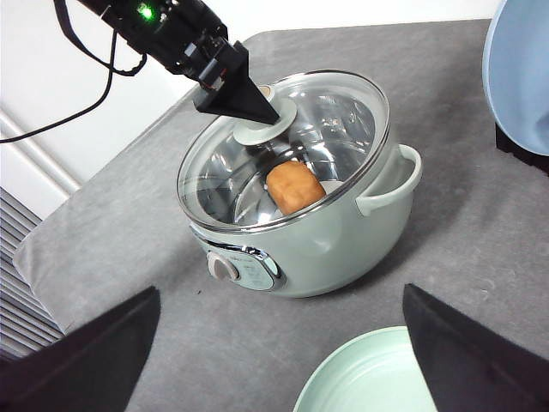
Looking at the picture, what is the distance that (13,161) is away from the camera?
1246 mm

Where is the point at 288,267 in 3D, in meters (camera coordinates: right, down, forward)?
(0.006, 0.059, 0.364)

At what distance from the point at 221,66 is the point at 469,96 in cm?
36.5

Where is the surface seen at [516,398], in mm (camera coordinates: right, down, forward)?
(45, 37, 74)

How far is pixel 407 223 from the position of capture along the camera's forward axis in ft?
1.453

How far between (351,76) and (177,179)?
0.224 meters

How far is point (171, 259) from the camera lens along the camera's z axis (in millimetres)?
561

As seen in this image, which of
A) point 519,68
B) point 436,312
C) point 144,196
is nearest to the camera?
point 436,312

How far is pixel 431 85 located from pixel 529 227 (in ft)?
0.949

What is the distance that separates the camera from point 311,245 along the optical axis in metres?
0.346

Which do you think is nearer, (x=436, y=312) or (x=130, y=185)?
(x=436, y=312)

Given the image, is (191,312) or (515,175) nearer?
(515,175)

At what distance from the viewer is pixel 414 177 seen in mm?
322

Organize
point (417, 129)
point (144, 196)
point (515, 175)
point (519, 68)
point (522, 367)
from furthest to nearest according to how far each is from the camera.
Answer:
point (144, 196)
point (417, 129)
point (515, 175)
point (519, 68)
point (522, 367)

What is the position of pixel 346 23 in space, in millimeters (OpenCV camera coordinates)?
(138, -390, 838)

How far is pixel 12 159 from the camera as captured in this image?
1240 mm

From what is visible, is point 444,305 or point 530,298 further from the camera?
point 530,298

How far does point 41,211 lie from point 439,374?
1548 mm

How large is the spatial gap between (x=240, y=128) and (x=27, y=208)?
1263 mm

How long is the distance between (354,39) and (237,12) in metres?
0.397

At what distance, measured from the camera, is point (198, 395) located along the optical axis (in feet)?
1.326

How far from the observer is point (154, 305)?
0.119 m

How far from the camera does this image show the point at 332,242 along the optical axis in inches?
13.71
